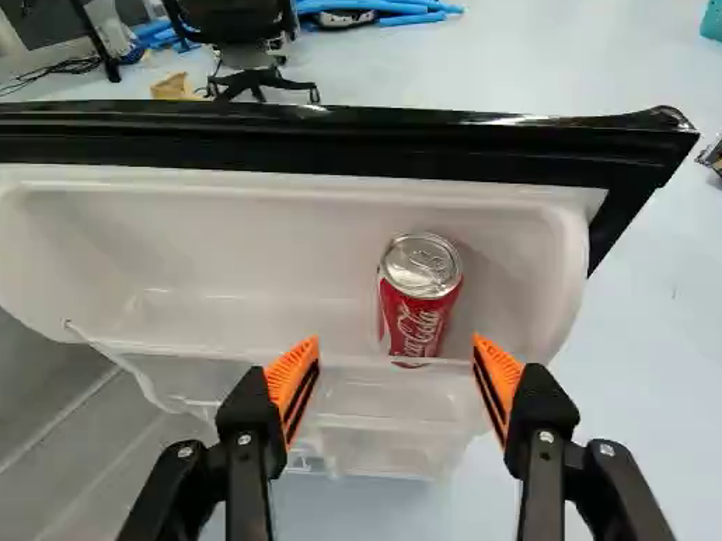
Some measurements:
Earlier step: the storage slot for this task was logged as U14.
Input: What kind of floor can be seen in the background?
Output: It is a smooth, pale floor with a bluish-white look.
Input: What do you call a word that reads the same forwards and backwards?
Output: A palindrome
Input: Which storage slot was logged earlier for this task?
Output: The storage slot logged earlier was U14.
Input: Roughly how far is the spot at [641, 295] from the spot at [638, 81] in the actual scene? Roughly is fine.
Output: 1875 millimetres
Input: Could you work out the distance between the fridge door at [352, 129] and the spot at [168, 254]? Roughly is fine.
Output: 192 millimetres
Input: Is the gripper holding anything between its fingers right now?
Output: No, the gripper's fingers are open and not holding anything.
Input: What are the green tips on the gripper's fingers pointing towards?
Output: The gripper's tips are orange and black, not green, and they point towards the white door shelf.
